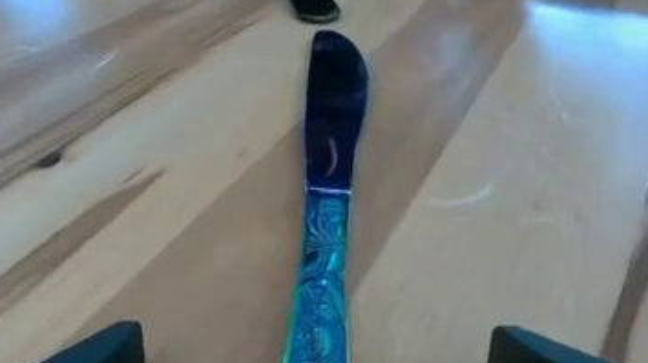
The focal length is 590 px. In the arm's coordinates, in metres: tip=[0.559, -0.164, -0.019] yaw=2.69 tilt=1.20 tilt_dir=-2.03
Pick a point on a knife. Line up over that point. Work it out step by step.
Knife: at (316, 312)
Where the gripper would land: (302, 356)
Error right in the image ~ 0.004 m
Error up in the image ~ 0.008 m
Image right, in the arm's axes = (cos(yaw), sin(yaw)) = (cos(2.69), sin(2.69)) = (-0.900, 0.436)
Image up, in the arm's axes = (-sin(yaw), cos(yaw)) = (-0.436, -0.900)
Move = error right * image right + error up * image up = 0.004 * (-0.900, 0.436) + 0.008 * (-0.436, -0.900) = (-0.007, -0.005) m
Goal = tip + move = (0.559, -0.164) + (-0.007, -0.005) = (0.552, -0.169) m
Length of the move = sqrt((-0.007)**2 + (-0.005)**2) = 0.009 m
Lined up already (within 0.02 m)? 0.009 < 0.02, so yes
